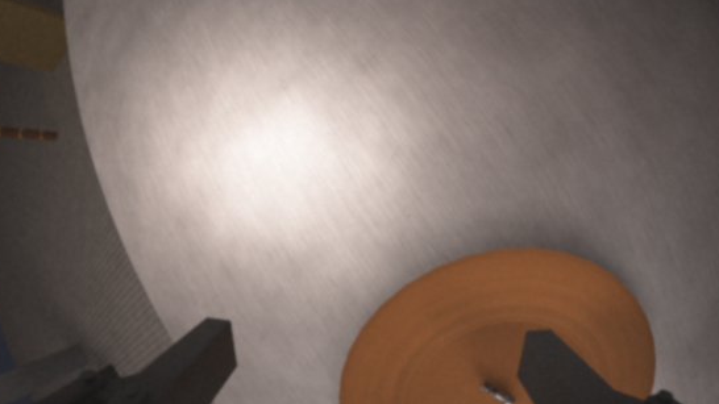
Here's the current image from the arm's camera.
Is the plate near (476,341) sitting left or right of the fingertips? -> right
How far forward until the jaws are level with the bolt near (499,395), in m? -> 0.093 metres
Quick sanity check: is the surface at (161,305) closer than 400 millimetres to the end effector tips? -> yep
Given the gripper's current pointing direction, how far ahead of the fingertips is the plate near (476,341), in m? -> 0.108 metres
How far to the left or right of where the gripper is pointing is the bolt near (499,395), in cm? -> 8.4 centimetres to the right
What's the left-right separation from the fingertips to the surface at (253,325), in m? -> 0.104 metres to the left
